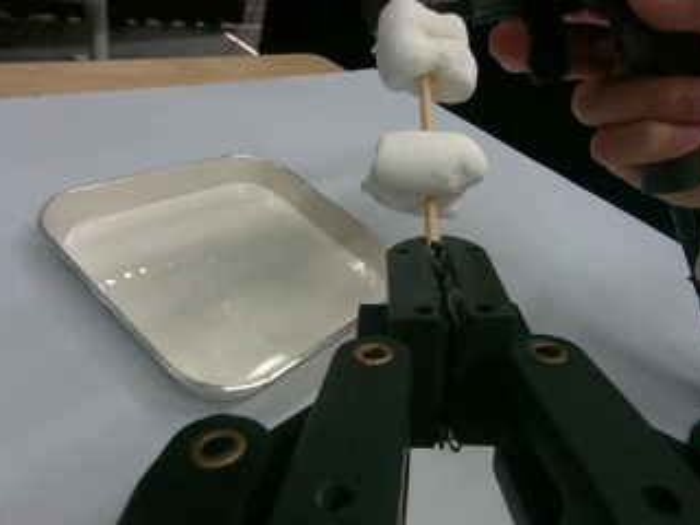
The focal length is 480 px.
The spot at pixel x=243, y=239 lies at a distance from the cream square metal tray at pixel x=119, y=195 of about 0.07 meters.
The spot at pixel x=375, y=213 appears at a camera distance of 0.35 meters.
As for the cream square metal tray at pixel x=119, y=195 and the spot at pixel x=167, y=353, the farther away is the cream square metal tray at pixel x=119, y=195.
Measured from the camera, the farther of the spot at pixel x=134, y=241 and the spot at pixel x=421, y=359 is the spot at pixel x=134, y=241.
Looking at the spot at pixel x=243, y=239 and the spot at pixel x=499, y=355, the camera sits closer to the spot at pixel x=499, y=355.
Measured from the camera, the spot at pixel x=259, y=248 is 0.29 meters away.
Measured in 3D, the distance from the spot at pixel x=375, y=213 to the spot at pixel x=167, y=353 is 0.19 meters.
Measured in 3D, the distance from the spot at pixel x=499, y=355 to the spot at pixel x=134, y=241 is 0.24 meters.
